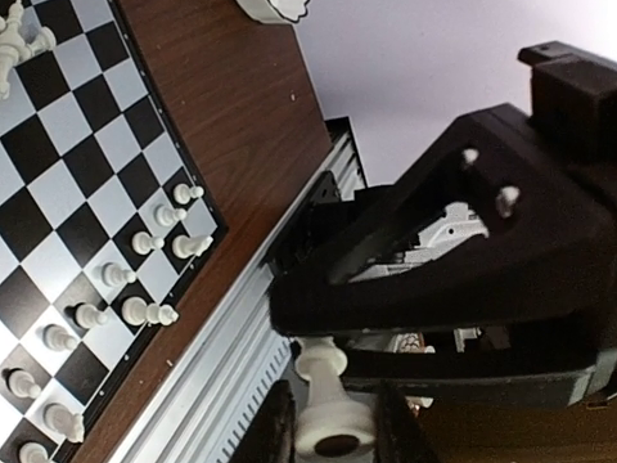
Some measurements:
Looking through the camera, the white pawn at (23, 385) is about 18 cm away.
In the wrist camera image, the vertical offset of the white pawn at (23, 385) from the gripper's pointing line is 9 cm down.
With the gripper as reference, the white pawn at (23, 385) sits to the left.
